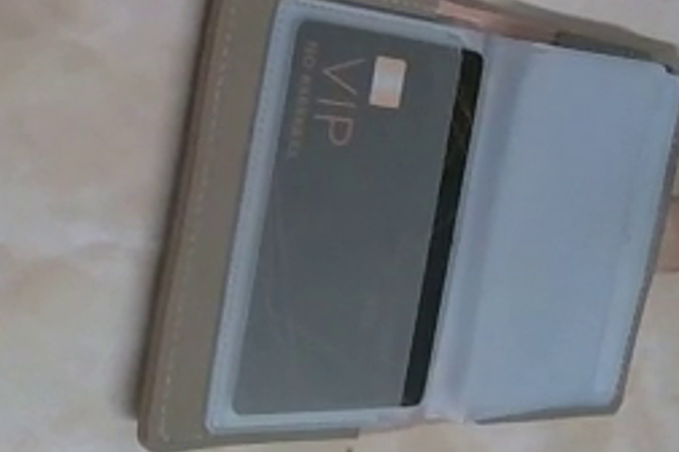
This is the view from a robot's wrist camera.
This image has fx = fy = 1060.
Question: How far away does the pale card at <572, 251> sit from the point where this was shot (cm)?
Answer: 27.5

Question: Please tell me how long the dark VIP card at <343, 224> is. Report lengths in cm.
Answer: 8.5

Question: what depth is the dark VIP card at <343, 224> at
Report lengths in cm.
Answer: 23.4

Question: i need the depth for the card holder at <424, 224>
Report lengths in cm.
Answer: 24.7

